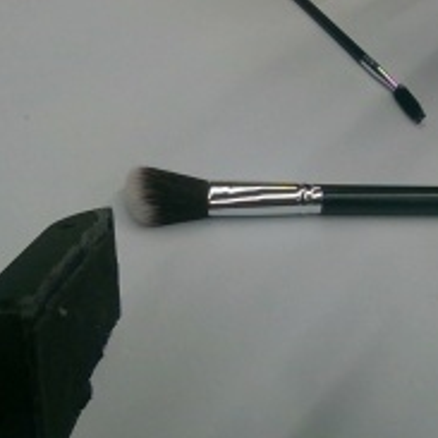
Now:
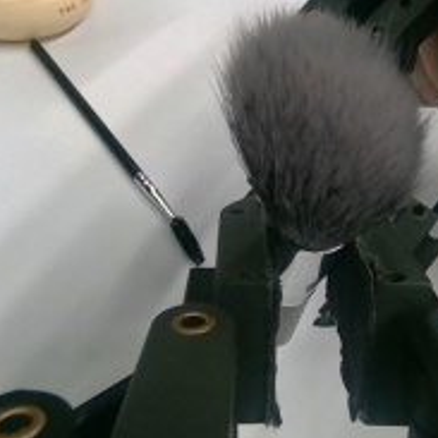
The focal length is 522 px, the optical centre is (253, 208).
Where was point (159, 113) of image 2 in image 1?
[380, 23]
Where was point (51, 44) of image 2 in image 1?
out of view
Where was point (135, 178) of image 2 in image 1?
[360, 60]
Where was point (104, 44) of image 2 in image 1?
out of view
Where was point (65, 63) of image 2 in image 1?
out of view
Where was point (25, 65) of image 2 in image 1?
out of view
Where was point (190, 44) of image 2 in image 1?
out of view
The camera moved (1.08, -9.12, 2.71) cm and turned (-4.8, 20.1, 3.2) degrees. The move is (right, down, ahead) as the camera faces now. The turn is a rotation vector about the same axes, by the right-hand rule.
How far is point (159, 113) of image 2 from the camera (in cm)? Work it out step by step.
Match in image 1: (380, 23)
Lens distortion: small
Corrected for the turn = (380, 23) rotated by (4.8, -20.1, -3.2) degrees = (183, -26)
Disparity in y = -26 - 113 = -139 px
Pixels from centre = -26 - 208 = -234 px
Depth = (focal length * move down - pixels from centre * move ahead) / disparity = (522 * (-9.12) - (-234) * 2.71) / (-139) = (-4760.64 - (-634.14)) / (-139) = -4126.5 / (-139) = 29.7 cm
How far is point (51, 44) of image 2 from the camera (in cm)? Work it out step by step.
Match in image 1: out of view, so can't triangulate
Depth ≈ 30.4 cm
